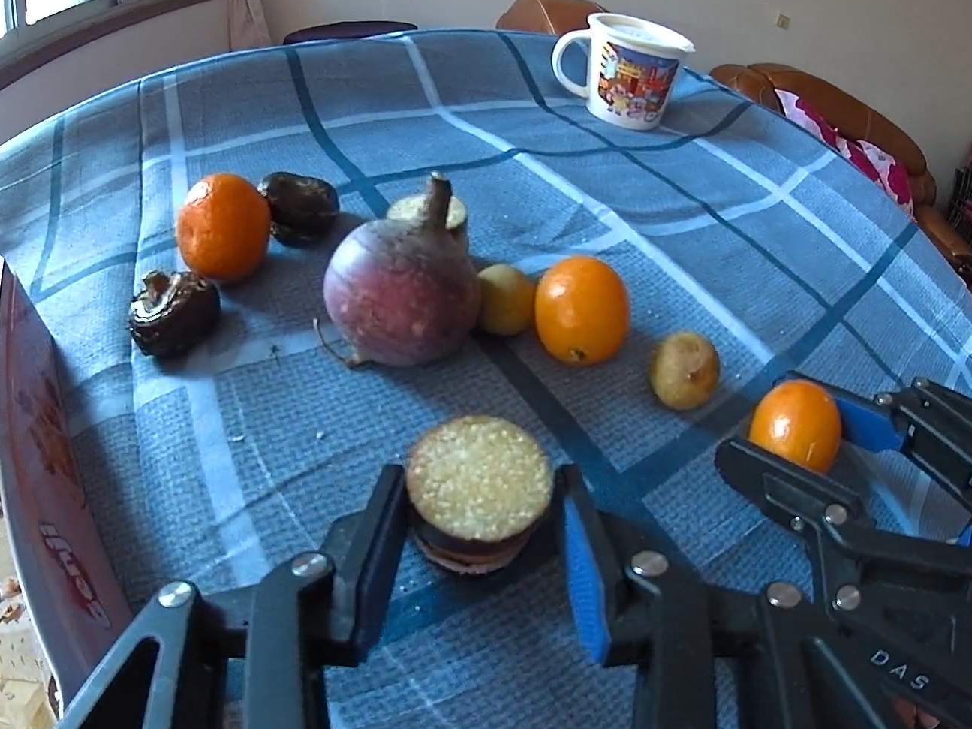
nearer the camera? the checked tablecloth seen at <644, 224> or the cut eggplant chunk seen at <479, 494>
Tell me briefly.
The closer one is the cut eggplant chunk.
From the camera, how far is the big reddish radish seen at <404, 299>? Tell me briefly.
The camera is 130 millimeters from the big reddish radish seen at <404, 299>.
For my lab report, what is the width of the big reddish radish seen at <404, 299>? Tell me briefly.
Just about 49 millimeters.
